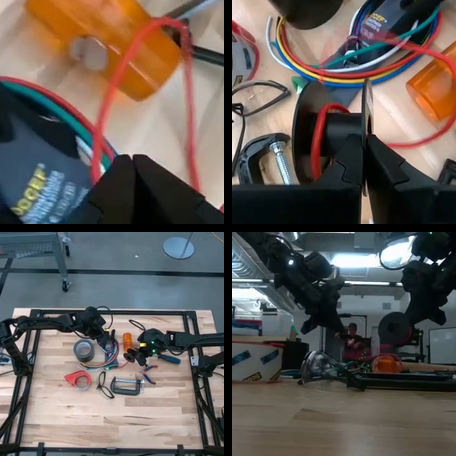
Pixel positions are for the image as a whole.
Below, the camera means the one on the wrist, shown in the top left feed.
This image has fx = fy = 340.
Input: The surface at column 56, row 31 from the surface at column 168, row 112, distance? A rough figure will do. Spell it out.
Output: Eleven centimetres
Input: Say whether the surface at column 78, row 125 sits closer to the lens than the surface at column 171, row 92 does. Yes or no?
Output: Yes
Input: Tell me the distance from the viewpoint to the surface at column 87, row 123. A rough figure will do. Spell it out.
Output: Twenty-two centimetres
Input: Does the gap between the lens and the surface at column 97, row 45 exceed 10 centimetres? Yes or no?
Output: Yes
Input: Could you work out the distance between the surface at column 171, row 92 and the surface at column 42, row 182? A rough figure will do. Spell it out.
Output: Fourteen centimetres
Input: what is distance of the surface at column 168, row 112 to the camera
A rough figure will do. Spell it out.
Output: Twenty-seven centimetres
Input: Range to the surface at column 42, row 182? A rough figure will do. Spell it out.
Output: Seventeen centimetres
